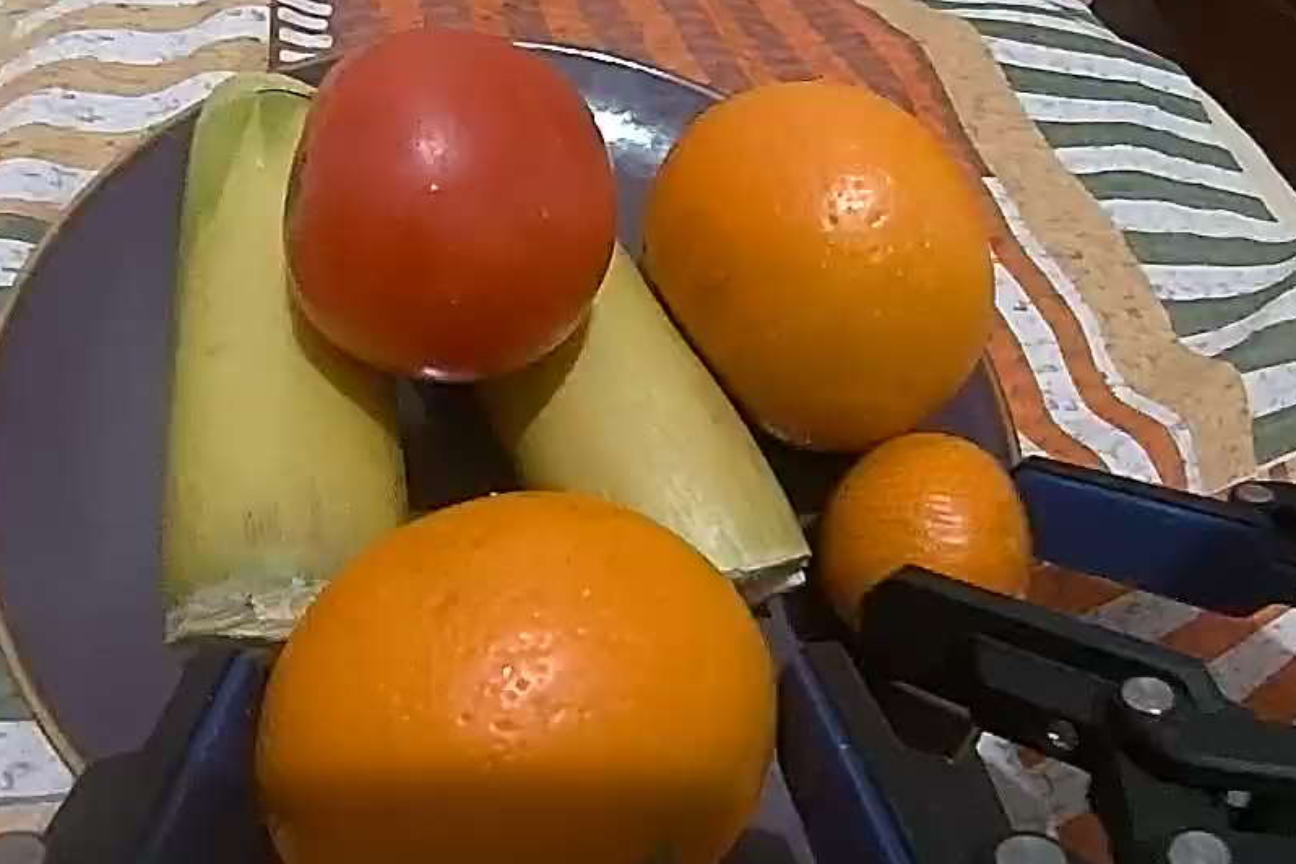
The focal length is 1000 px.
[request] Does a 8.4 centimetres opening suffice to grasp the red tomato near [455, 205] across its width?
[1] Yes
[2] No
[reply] [1]
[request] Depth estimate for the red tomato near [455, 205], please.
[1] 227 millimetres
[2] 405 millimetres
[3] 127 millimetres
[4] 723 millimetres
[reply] [3]
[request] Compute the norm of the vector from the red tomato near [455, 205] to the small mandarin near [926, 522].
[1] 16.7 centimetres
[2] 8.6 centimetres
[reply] [2]
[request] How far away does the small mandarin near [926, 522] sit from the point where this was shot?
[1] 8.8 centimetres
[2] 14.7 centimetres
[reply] [2]
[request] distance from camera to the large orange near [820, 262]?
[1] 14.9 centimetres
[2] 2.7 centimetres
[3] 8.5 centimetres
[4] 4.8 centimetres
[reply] [1]
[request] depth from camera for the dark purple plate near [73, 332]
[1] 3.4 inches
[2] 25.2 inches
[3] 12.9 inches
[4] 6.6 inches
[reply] [4]
